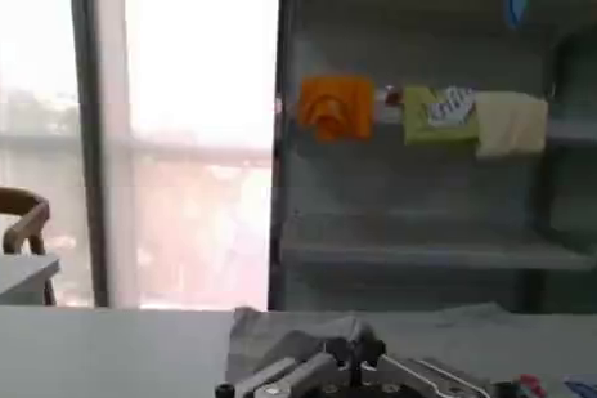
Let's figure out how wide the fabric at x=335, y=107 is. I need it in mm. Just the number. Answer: 179
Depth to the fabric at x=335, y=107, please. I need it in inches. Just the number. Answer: 39.8
